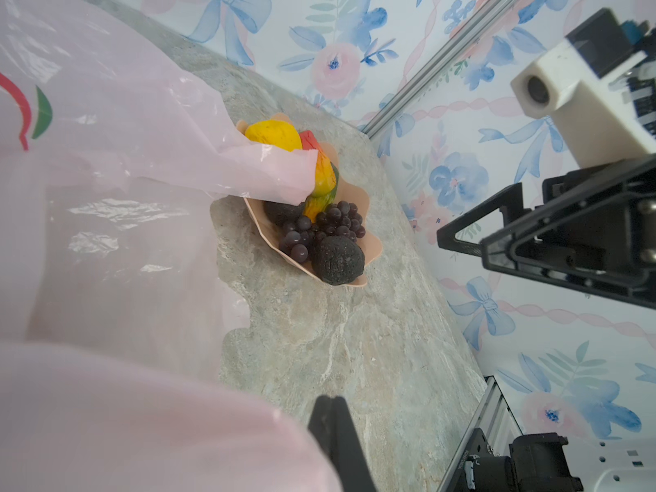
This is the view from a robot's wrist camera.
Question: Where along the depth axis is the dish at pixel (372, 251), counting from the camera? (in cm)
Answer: Approximately 43.6cm.

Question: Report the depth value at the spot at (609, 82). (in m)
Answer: Its depth is about 0.147m.

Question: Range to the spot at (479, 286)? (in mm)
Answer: That's 700mm.

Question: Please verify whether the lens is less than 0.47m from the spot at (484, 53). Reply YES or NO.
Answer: NO.

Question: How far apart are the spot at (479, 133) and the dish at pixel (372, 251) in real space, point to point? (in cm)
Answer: Just about 49.3cm.

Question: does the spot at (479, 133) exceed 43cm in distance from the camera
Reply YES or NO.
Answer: YES.

